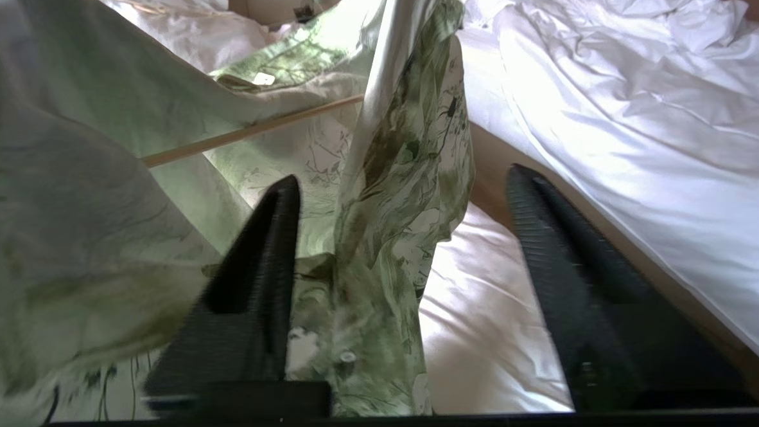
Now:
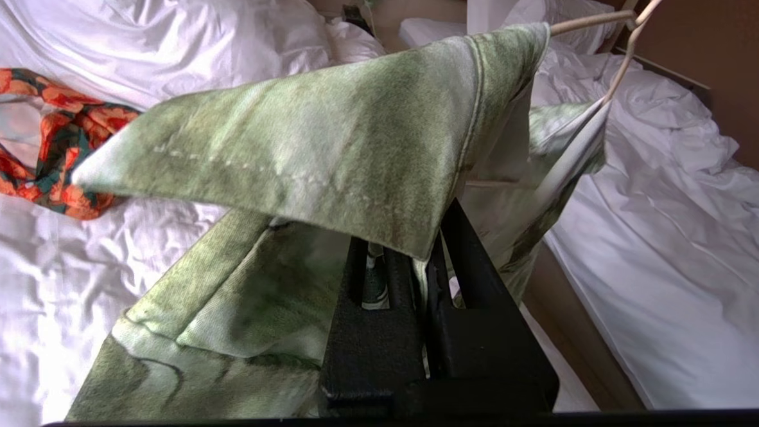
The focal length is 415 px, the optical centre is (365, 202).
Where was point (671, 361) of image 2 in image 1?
[728, 261]
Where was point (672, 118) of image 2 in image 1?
[662, 2]
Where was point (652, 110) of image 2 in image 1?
[637, 1]
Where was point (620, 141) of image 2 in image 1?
[610, 46]
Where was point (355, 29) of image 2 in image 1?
[299, 27]
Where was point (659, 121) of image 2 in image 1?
[648, 10]
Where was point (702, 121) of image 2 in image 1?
out of view
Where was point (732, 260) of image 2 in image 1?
out of view
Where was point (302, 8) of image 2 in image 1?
[231, 24]
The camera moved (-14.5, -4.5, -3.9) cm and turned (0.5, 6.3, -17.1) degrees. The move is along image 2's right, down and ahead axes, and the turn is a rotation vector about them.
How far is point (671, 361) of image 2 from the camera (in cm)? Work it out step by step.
Same point in image 1: (728, 261)
Lens distortion: small
Without the rotation = (728, 261) rotated by (-0.5, -6.3, 17.1) degrees = (625, 350)
Shift in x = 625 - 671 = -46 px
Pixels from centre = 625 - 365 = 260 px
Depth = (focal length * move right - pixels from centre * move ahead) / shift = (415 * (-14.5) - 260 * (-3.9)) / (-46) = (-6017.5 - (-1014)) / (-46) = -5003.5 / (-46) = 108.8 cm
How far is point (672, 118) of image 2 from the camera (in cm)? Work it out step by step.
Same point in image 1: (662, 2)
Lens distortion: small
Without the rotation = (662, 2) rotated by (-0.5, -6.3, 17.1) degrees = (638, 103)
Shift in x = 638 - 672 = -34 px
Pixels from centre = 638 - 365 = 273 px
Depth = (focal length * move right - pixels from centre * move ahead) / shift = (415 * (-14.5) - 273 * (-3.9)) / (-34) = (-6017.5 - (-1064.7)) / (-34) = -4952.8 / (-34) = 145.7 cm
